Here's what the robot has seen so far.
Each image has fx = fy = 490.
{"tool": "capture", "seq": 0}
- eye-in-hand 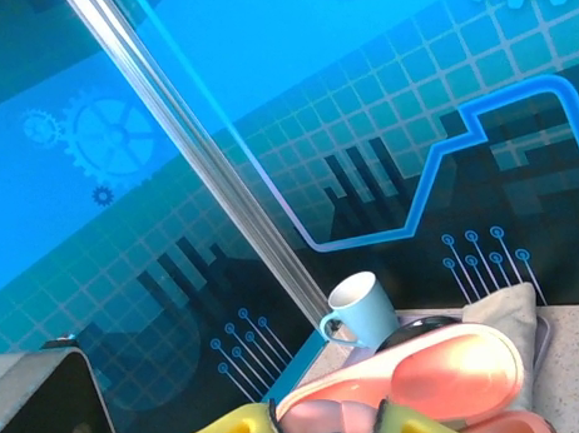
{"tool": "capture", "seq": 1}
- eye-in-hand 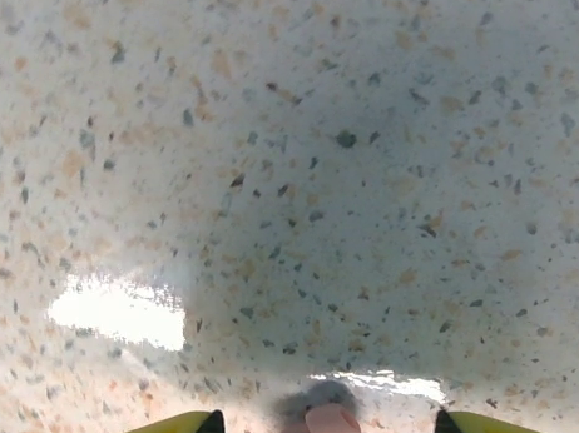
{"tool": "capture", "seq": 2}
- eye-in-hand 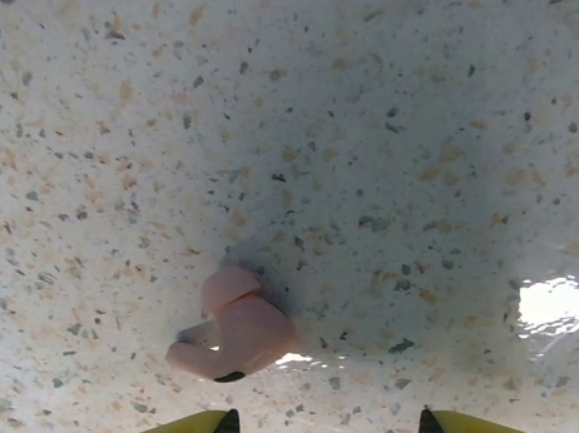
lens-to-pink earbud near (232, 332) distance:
101 mm
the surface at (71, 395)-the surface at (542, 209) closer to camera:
The surface at (542, 209)
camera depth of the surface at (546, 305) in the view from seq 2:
96 mm
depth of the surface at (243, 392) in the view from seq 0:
836 mm
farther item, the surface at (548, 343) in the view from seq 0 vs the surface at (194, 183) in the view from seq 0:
The surface at (194, 183) in the view from seq 0
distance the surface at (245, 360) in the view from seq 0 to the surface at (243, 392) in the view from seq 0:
56 mm
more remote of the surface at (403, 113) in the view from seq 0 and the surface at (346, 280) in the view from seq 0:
The surface at (346, 280) in the view from seq 0
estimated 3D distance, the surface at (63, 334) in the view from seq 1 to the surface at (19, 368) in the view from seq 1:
15 mm
